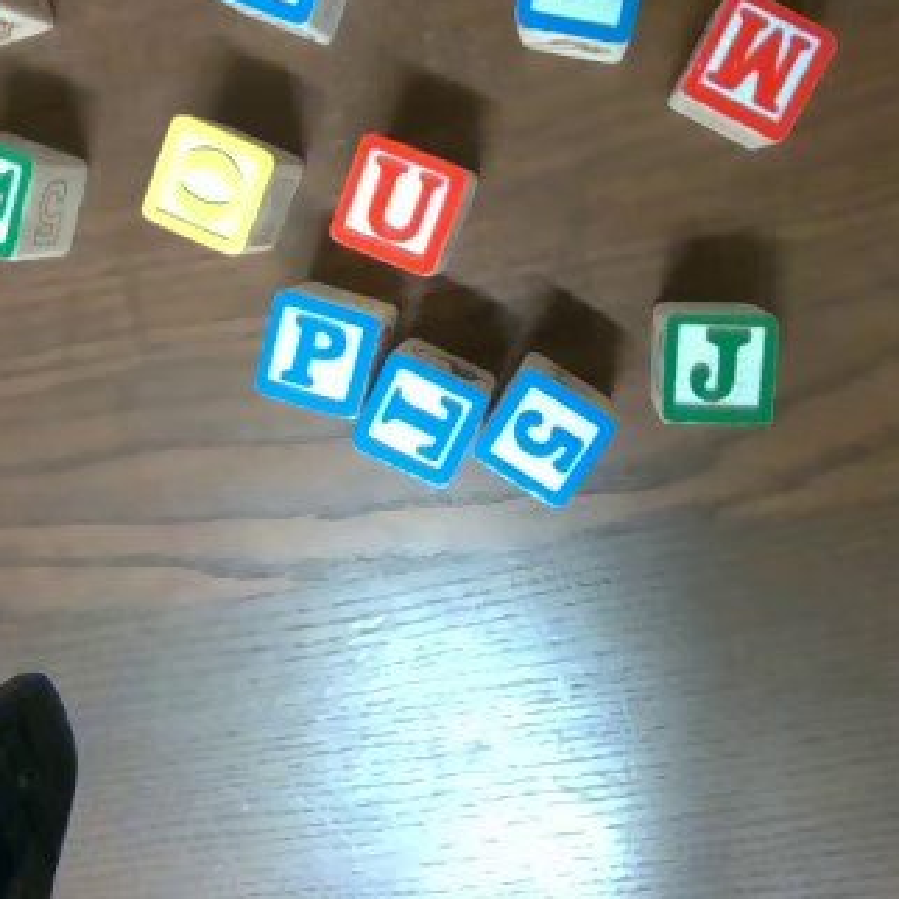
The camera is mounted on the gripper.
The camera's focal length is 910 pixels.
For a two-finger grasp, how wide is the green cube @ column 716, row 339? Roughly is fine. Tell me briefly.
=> About 3 cm, judging by the image.
